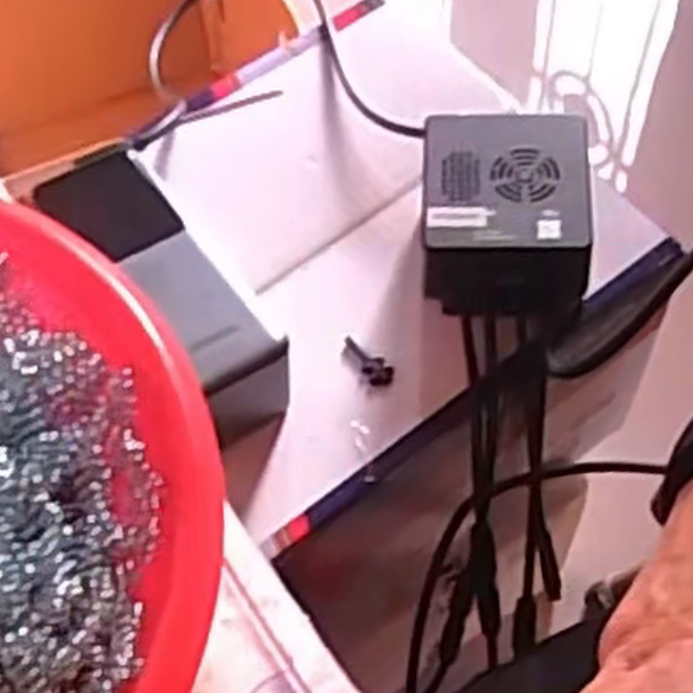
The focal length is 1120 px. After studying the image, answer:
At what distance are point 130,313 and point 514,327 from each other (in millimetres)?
252

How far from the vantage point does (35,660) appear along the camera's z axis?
10.51 inches

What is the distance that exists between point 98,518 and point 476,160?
27.9 centimetres

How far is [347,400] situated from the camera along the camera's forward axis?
498mm

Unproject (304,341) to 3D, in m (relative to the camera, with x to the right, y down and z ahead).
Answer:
(-0.019, -0.002, 0.515)

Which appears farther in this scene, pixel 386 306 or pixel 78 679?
pixel 386 306

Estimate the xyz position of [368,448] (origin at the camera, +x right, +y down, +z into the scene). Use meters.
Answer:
(0.009, 0.045, 0.485)

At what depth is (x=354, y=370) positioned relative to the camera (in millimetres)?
505

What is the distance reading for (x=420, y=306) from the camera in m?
0.515

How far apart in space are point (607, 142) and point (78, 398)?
2.702 metres

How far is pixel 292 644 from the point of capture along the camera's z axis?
11.66 inches

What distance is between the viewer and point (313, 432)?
489 mm

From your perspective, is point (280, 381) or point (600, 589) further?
point (600, 589)

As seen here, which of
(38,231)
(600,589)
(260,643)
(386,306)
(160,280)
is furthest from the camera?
(600,589)

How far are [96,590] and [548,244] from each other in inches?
10.65

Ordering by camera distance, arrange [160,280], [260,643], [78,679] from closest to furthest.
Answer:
[78,679] → [260,643] → [160,280]

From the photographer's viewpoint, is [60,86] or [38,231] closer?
[38,231]

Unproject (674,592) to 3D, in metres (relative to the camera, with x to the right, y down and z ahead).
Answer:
(0.082, 0.061, 0.272)

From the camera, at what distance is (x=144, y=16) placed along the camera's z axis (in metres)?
1.022

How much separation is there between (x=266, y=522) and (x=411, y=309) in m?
0.121

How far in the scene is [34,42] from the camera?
3.313 feet

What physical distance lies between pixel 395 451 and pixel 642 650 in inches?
9.14

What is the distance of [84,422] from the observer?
0.298 m
